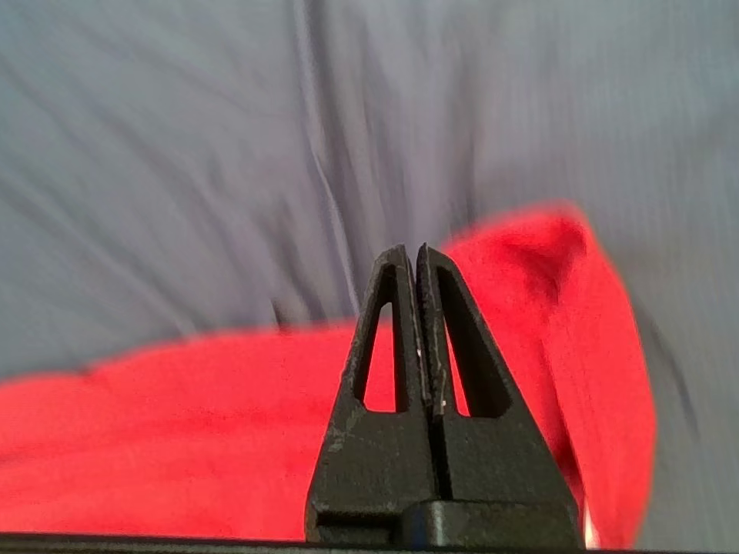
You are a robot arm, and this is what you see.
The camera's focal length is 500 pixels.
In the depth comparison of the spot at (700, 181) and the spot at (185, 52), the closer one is the spot at (700, 181).
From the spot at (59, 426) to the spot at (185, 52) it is 0.288 meters.
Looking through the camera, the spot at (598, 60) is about 0.313 meters away.
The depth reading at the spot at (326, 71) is 0.347 meters.
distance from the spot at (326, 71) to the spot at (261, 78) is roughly 0.050 meters
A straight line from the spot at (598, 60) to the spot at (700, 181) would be 0.098 meters long.
